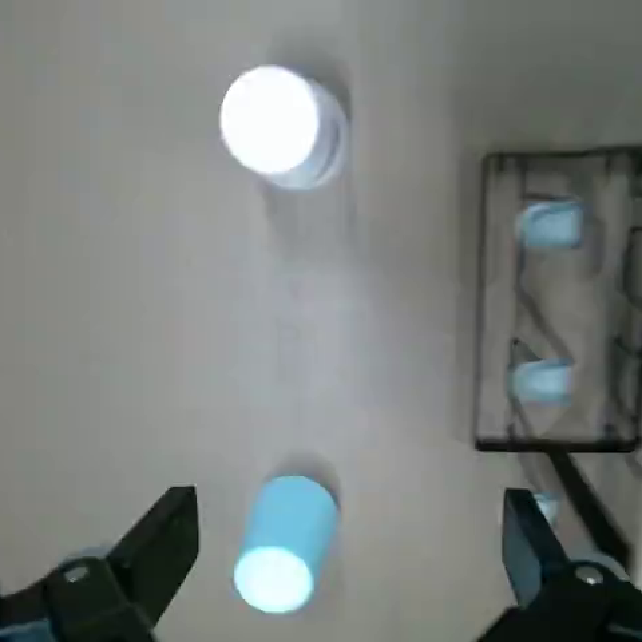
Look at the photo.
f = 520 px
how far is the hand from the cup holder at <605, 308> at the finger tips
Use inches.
12.0 in
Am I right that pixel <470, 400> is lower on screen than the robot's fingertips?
no
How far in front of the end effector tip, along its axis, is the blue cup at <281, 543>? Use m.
0.195 m
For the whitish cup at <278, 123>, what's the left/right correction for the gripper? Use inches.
left by 2.1 in
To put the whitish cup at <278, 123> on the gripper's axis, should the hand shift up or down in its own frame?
up
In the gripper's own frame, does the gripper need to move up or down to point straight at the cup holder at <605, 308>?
up
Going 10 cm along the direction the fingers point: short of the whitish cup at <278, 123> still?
yes
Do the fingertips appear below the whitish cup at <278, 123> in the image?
yes
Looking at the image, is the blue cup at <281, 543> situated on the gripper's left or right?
left
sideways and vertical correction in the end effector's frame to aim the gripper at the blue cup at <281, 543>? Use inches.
left by 2.6 in and down by 5.0 in
